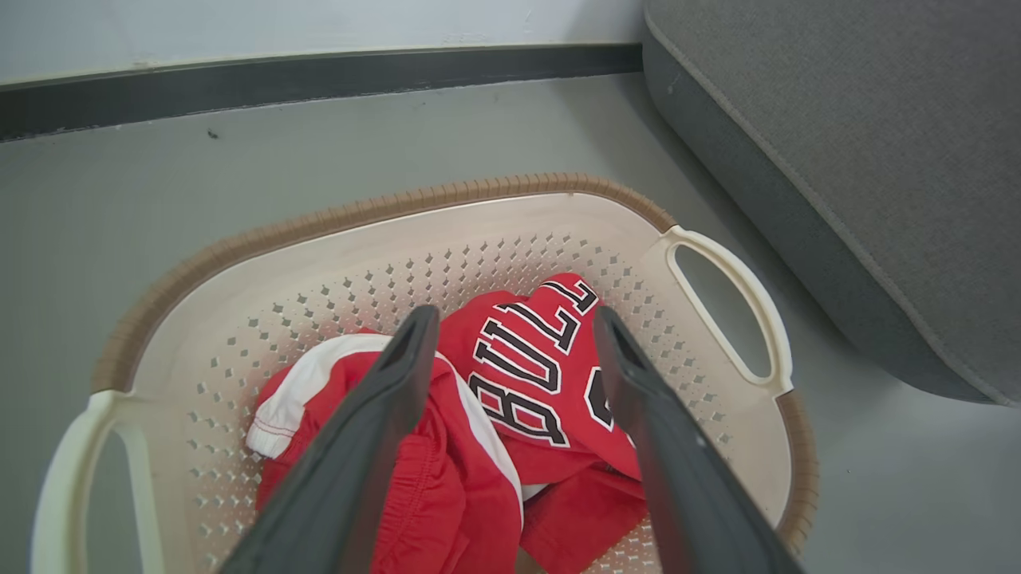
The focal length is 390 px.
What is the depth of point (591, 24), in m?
0.480
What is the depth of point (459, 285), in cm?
27.9
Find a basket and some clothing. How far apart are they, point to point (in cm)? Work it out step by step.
Basket: pixel (321, 276), depth ≈ 20.2 cm
Clothing: pixel (515, 340), depth ≈ 23.7 cm
Gap in the image plane ≈ 11.0 cm
Depth gap = 23.7 - 20.2 = 3.5 cm
Distance = √(gap in the image plane² + depth gap²) = √(11.0² + 3.5²) = 11.5 cm
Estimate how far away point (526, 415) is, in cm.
22.3
